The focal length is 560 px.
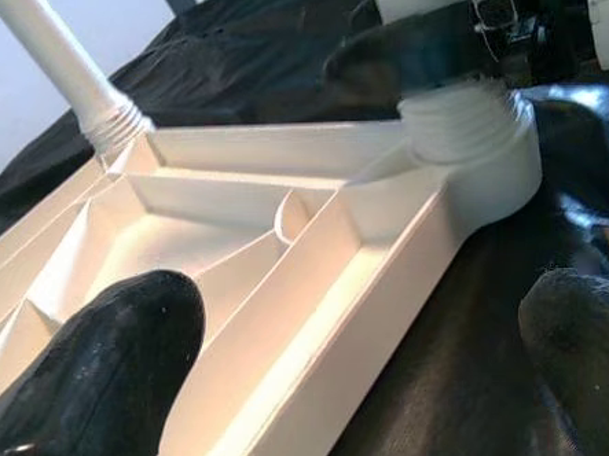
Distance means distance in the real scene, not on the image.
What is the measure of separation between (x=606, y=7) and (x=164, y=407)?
0.180 metres

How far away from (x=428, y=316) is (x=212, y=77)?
17.76 inches

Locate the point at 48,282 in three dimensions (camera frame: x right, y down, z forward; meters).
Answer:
(-0.161, 0.034, 0.350)

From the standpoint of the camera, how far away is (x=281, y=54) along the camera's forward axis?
54.3cm

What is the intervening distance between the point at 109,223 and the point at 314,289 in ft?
0.674

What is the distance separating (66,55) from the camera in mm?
397

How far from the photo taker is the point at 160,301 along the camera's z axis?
0.087 meters

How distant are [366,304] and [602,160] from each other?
0.143 meters

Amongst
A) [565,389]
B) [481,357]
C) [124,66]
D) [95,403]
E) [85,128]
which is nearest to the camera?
[95,403]

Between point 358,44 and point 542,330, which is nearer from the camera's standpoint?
point 542,330

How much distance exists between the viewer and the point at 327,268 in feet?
0.833

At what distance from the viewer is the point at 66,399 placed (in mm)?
62

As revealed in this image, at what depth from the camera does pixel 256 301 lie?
0.760 ft

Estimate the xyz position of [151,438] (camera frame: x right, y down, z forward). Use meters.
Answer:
(-0.022, 0.031, 0.080)

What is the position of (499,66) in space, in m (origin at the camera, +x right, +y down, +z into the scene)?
(0.073, -0.060, 0.204)

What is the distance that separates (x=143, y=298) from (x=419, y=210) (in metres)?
0.161

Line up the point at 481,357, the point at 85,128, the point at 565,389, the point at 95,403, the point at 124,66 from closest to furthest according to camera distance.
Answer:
the point at 95,403, the point at 565,389, the point at 481,357, the point at 85,128, the point at 124,66

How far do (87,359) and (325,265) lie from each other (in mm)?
189

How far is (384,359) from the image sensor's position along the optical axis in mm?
209

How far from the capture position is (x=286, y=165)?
33.9cm

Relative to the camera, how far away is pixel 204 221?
1.145 feet

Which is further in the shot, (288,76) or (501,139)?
(288,76)
